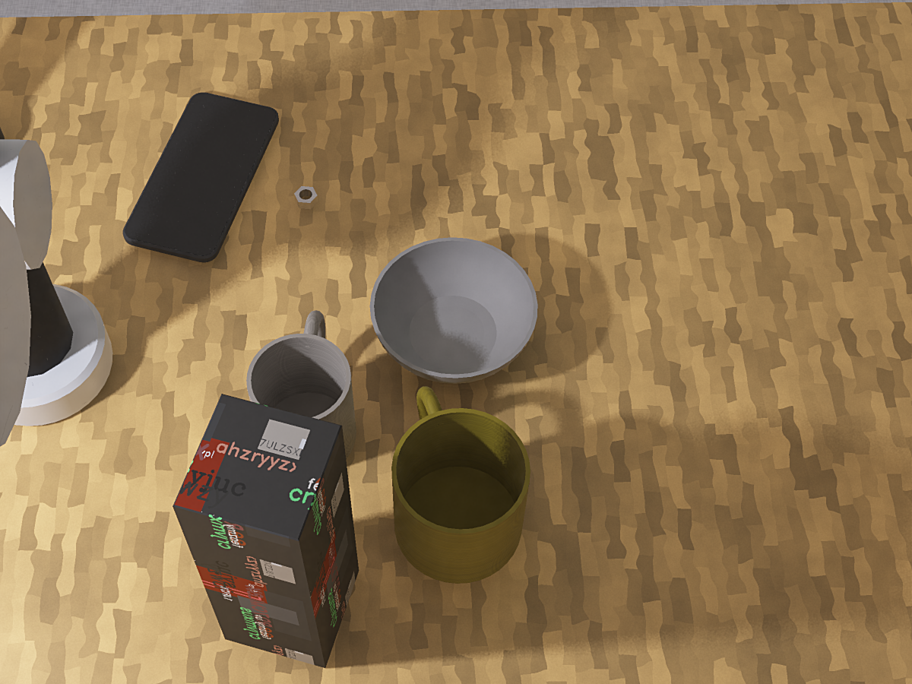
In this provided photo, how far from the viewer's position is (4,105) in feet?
3.60

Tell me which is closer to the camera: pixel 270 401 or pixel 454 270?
pixel 270 401

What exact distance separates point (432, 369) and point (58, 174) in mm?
355

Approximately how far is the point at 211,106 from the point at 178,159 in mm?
60

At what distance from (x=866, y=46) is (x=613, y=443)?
0.46 m

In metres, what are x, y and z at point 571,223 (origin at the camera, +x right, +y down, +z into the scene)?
(0.092, -0.094, 1.043)

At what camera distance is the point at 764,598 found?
34.70 inches

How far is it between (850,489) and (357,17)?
583 millimetres

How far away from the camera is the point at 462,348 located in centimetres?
97.5

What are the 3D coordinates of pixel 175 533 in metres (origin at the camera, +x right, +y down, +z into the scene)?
(-0.192, 0.131, 0.898)

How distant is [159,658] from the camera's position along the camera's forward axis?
0.85m

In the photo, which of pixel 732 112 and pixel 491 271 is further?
pixel 732 112

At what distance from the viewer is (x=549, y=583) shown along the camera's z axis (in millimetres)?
884

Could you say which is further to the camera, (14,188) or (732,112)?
(732,112)

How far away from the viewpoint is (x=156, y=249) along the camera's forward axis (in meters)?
1.02

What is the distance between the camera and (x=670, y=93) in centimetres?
111.7

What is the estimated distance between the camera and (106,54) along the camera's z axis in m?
1.13
